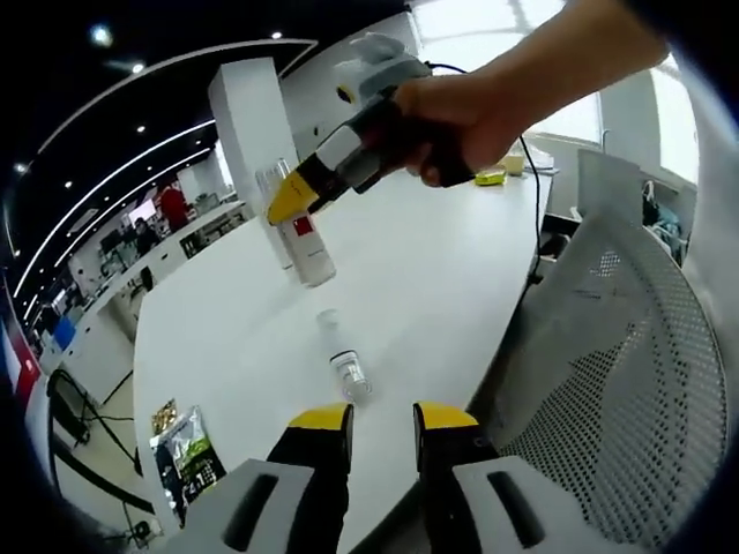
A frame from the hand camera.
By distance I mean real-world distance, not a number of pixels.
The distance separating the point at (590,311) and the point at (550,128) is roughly 2299 mm.
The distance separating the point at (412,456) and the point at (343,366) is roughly 110 mm.
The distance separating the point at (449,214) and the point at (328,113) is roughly 3163 mm.
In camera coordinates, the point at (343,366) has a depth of 233 mm.
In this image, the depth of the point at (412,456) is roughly 167 mm.
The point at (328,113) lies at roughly 2612 mm from the camera.
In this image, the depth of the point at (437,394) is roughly 211 mm.
